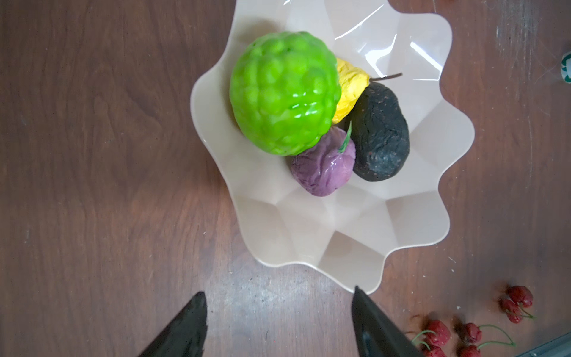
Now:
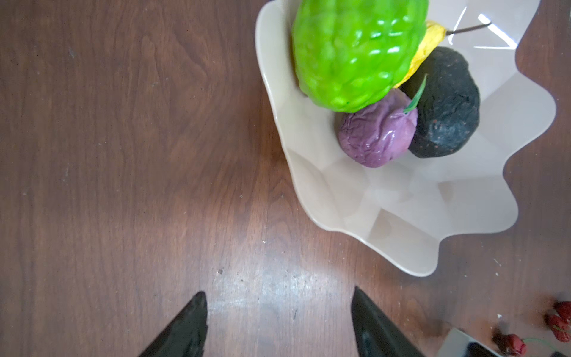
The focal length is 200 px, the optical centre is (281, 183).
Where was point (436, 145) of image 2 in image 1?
[375, 172]
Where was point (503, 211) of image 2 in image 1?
[439, 223]
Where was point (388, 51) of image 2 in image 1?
[307, 114]
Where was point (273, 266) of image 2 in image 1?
[241, 294]
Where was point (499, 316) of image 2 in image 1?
[458, 308]
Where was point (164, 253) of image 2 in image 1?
[133, 297]
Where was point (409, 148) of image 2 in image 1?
[355, 175]
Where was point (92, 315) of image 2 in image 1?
out of view
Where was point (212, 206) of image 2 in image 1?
[177, 247]
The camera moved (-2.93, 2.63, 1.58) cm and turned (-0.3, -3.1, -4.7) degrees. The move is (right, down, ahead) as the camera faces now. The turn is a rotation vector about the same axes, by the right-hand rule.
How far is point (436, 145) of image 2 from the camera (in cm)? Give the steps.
In image 1: (375, 172)
Lens distortion: small
Corrected for the turn = (375, 172) rotated by (0.3, 3.1, 4.7) degrees = (389, 179)
Parallax in x = 389 − 436 = -47 px
Pixels from centre = 389 − 281 = 108 px
Depth = (focal length × move right − pixels from centre × move ahead) ÷ parallax = (200 × (-2.93) − 108 × 1.58) ÷ (-47) = (-586 − 170.64) ÷ (-47) = -756.64 ÷ (-47) = 16.1 cm
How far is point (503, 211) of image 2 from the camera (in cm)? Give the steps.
In image 1: (439, 223)
Lens distortion: small
Corrected for the turn = (439, 223) rotated by (0.3, 3.1, 4.7) degrees = (453, 238)
Parallax in x = 453 − 503 = -50 px
Pixels from centre = 453 − 281 = 172 px
Depth = (focal length × move right − pixels from centre × move ahead) ÷ parallax = (200 × (-2.93) − 172 × 1.58) ÷ (-50) = (-586 − 271.76) ÷ (-50) = -857.76 ÷ (-50) = 17.2 cm
